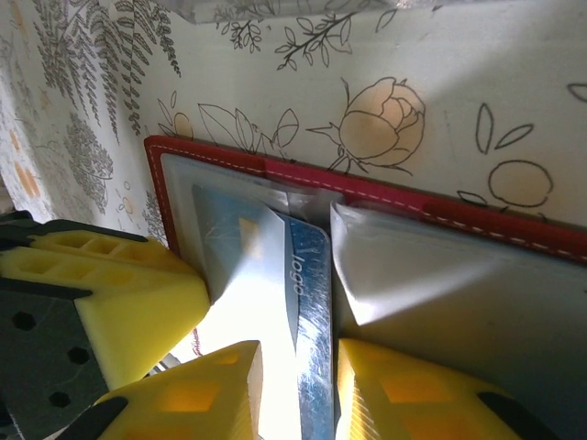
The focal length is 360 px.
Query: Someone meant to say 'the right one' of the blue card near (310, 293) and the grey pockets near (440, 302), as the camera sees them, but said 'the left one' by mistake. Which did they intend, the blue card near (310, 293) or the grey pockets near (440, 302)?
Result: the grey pockets
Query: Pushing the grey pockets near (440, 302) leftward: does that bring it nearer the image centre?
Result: yes
